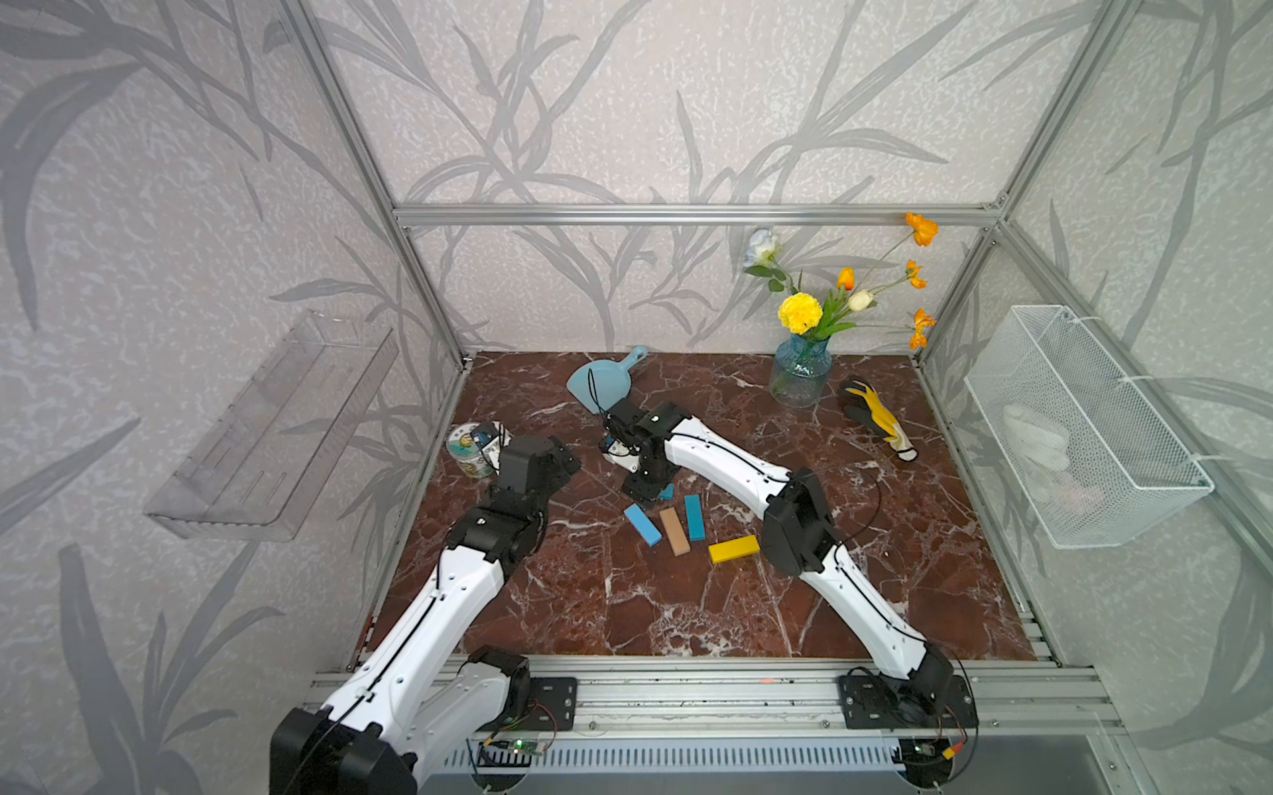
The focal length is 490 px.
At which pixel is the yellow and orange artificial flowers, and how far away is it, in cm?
(813, 304), 88.7 cm
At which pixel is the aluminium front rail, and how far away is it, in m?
(708, 698), 0.767 m
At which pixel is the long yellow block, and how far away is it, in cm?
(721, 551), 91.1 cm
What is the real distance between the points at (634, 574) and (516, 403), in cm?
50.1
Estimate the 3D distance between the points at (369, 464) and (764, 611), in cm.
77.9
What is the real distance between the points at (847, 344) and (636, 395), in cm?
56.3
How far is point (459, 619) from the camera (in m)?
0.489
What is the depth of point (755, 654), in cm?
80.1
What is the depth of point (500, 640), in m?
0.821
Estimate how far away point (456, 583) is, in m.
0.501
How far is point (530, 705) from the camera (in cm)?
74.1
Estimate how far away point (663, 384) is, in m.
1.177
